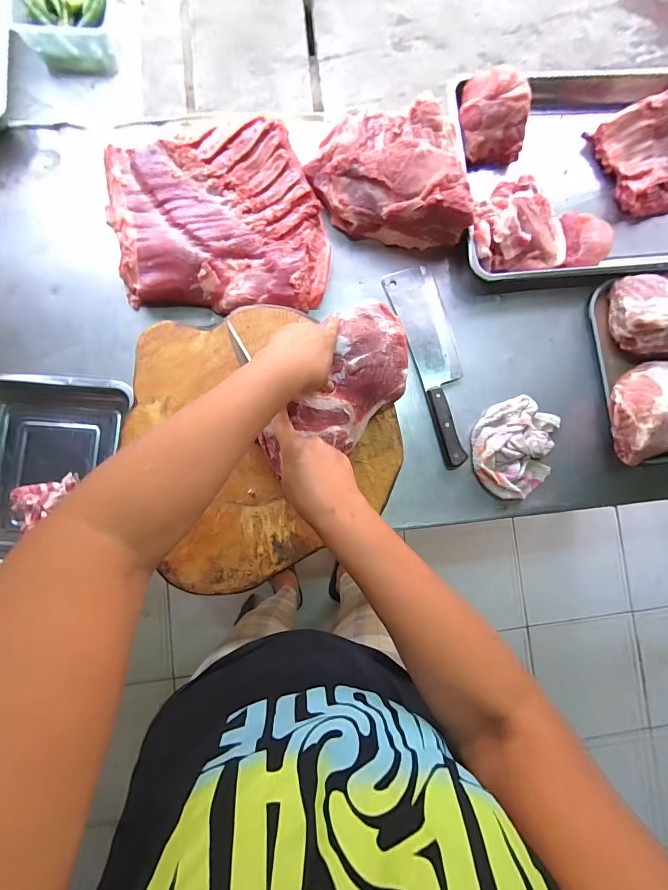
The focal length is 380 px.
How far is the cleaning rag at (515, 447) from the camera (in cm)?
65.6
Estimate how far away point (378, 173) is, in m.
0.613
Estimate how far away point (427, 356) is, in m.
0.657
